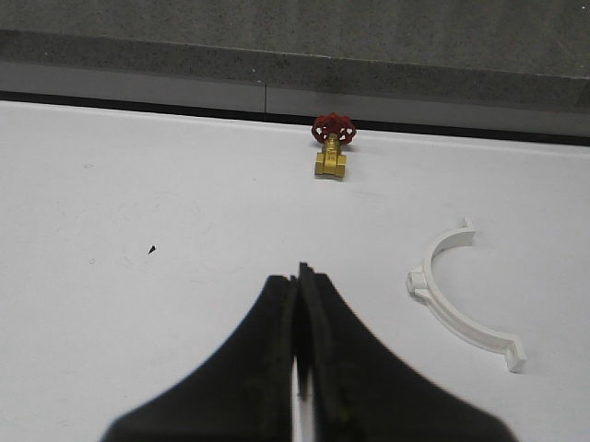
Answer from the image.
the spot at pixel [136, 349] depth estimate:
13.7 in.
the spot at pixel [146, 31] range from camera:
21.3 in.
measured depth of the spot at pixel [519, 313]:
15.4 in.
